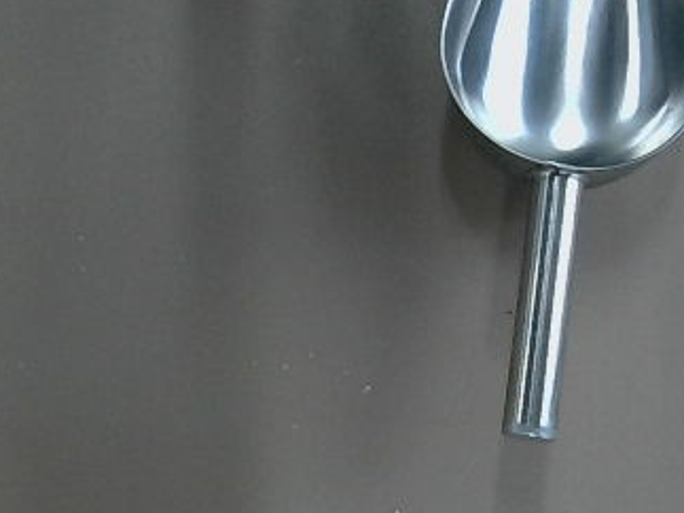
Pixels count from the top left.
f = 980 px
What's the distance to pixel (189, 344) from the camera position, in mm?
Approx. 386 mm

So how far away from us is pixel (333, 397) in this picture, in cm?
Approx. 38.1 cm

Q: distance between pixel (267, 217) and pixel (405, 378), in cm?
Approx. 8.4 cm

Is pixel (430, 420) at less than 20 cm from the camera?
No

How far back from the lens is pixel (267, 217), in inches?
Approx. 15.4 in

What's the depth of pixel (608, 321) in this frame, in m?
Approx. 0.381 m

